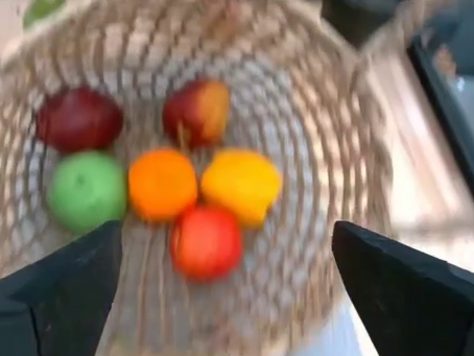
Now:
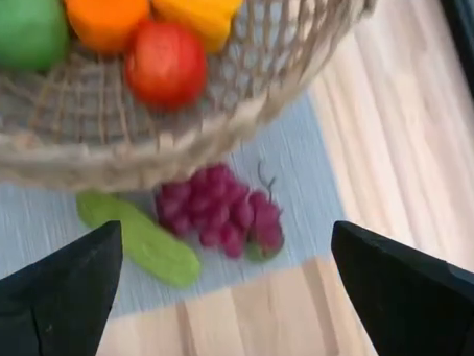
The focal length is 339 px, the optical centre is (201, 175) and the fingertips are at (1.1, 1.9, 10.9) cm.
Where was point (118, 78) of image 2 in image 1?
[162, 242]
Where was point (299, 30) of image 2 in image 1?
[328, 226]
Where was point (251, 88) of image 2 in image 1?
[282, 266]
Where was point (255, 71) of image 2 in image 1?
[286, 250]
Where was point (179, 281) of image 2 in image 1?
out of view
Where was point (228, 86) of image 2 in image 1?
[260, 260]
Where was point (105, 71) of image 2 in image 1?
[152, 234]
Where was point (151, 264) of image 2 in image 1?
out of view
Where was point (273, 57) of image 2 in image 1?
[303, 241]
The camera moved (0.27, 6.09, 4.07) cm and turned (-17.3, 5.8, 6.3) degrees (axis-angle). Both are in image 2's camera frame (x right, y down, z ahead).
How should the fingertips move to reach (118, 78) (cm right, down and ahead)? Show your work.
Same point in image 1: (162, 242)
Lens distortion: small
Corrected for the turn = (162, 242) rotated by (17.3, -5.8, -6.3) degrees = (129, 145)
Shift in y = 145 - 78 = 67 px
Pixels from centre = 145 - 175 = -30 px
Depth = (focal length * move down - pixels from centre * move ahead) / shift = (339 * 6.09 - (-30) * 4.07) / 67 = (2064.51 - (-122.1)) / 67 = 2186.61 / 67 = 32.6 cm
Right of the camera = (x - centre x) * depth / focal length = (118 - 201) * 32.6 / 339 = -8.0 cm
Down from the camera = (y - centre y) * depth / focal length = (78 - 175) * 32.6 / 339 = -9.3 cm
From the fingertips = (right, down, depth) - fingertips = (-8.0, -9.3, 32.6) - (1.1, 1.9, 10.9) = (-9.1, -11.2, 21.7) cm
If I closed now, would that point be between the fingertips? no
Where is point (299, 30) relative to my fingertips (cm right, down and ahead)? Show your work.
Same point in image 1: (328, 226)
Lens distortion: small
Corrected for the turn = (328, 226) rotated by (17.3, -5.8, -6.3) degrees = (290, 111)
Shift in y = 111 - 30 = 81 px
Pixels from centre = 111 - 175 = -64 px
Depth = (focal length * move down - pixels from centre * move ahead) / shift = (339 * 6.09 - (-64) * 4.07) / 81 = (2064.51 - (-260.48)) / 81 = 2324.99 / 81 = 28.7 cm
Right of the camera = (x - centre x) * depth / focal length = (299 - 201) * 28.7 / 339 = 8.3 cm
Down from the camera = (y - centre y) * depth / focal length = (30 - 175) * 28.7 / 339 = -12.3 cm
From the fingertips = (right, down, depth) - fingertips = (8.3, -12.3, 28.7) - (1.1, 1.9, 10.9) = (7.2, -14.2, 17.8) cm
If I closed now, would that point be between the fingertips? no
